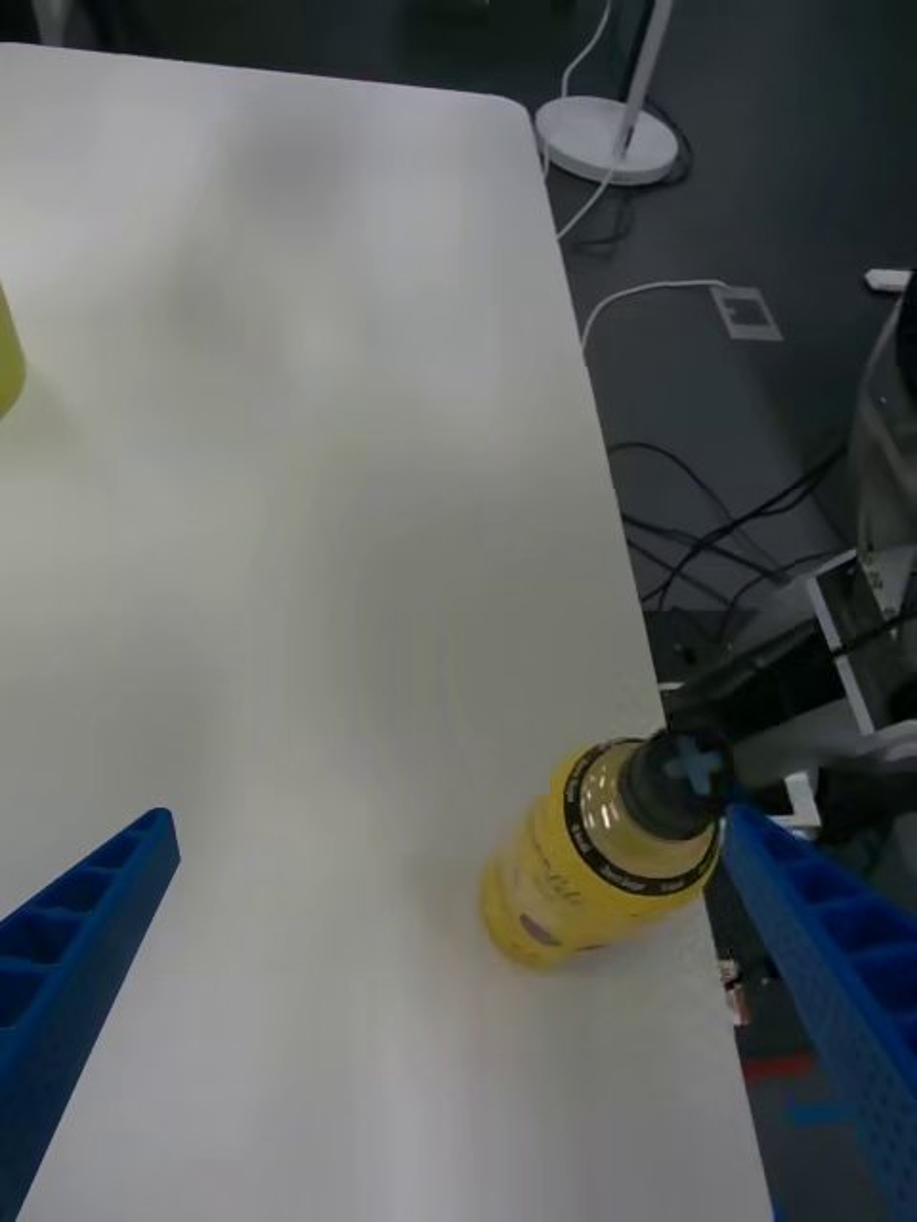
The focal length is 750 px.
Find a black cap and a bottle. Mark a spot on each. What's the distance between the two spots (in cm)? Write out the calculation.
Black cap: at (669, 787), depth ~ 21.5 cm
Bottle: at (610, 842), depth ~ 23.9 cm
Gap across the image ~ 2.6 cm
Depth gap = 23.9 - 21.5 = 2.4 cm
Distance = sqrt(gap across the image**2 + depth gap**2) = sqrt(2.6**2 + 2.4**2) = 3.5 cm
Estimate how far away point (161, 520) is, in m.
0.496
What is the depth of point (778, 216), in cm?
223.4
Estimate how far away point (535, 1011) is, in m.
0.366
